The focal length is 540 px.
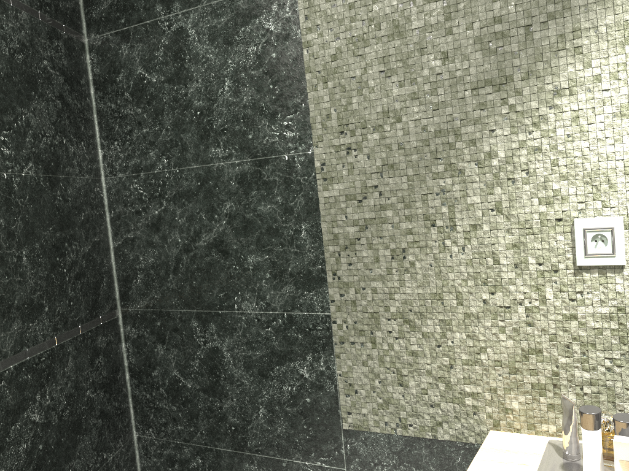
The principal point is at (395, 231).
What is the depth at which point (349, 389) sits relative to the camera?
1.82 metres

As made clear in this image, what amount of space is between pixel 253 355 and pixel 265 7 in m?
1.23

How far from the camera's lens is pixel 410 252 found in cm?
167

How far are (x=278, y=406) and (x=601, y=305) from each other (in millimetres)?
1189

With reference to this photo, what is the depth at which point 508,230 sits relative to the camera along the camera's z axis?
154 cm

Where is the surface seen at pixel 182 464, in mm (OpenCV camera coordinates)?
(-869, 955, 2195)

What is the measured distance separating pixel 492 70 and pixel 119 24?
4.96 feet

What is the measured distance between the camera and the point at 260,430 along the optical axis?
6.57ft

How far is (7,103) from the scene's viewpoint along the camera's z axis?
167 cm

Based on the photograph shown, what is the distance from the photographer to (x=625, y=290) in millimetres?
1424

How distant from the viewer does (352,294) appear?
1.77m

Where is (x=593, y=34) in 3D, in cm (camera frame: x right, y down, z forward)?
(52, -51, 139)

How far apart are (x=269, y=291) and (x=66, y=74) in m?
1.13

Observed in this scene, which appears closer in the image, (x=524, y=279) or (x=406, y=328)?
(x=524, y=279)

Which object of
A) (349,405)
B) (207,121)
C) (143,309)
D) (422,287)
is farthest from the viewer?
(143,309)

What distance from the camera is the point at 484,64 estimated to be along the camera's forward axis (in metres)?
1.52

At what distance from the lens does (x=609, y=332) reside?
4.76 ft

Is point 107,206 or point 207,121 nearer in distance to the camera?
point 207,121

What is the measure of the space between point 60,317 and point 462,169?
146 cm

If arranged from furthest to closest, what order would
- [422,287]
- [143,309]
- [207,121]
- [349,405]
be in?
[143,309] > [207,121] > [349,405] > [422,287]

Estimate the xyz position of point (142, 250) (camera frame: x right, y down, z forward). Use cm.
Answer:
(-102, 8, 217)

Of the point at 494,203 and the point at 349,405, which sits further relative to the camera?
the point at 349,405

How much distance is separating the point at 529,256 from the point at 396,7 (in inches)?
32.9
